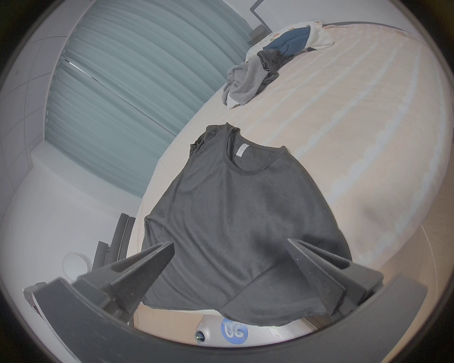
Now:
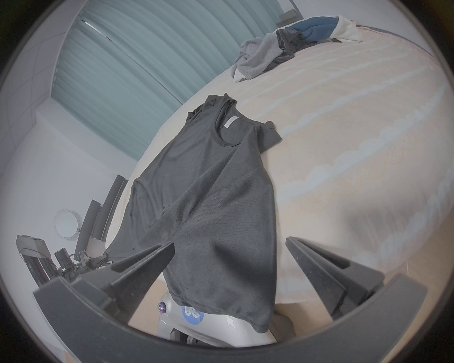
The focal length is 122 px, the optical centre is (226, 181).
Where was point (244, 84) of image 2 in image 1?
[239, 110]
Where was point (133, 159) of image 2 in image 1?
[136, 196]
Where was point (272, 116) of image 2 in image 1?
[282, 140]
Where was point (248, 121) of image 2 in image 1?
[260, 147]
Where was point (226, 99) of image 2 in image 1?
[230, 128]
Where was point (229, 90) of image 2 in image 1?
[226, 118]
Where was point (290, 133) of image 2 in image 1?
[305, 154]
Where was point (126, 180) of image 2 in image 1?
[132, 217]
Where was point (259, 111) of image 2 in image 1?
[267, 136]
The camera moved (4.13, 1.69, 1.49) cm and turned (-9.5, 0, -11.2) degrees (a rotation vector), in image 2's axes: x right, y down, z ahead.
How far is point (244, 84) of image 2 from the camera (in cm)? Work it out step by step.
Match in image 1: (239, 110)
Lens distortion: too large to triangulate
Depth ≈ 31.7 cm
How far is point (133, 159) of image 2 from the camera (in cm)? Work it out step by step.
Match in image 1: (136, 196)
Lens distortion: too large to triangulate
Depth ≈ 226.0 cm
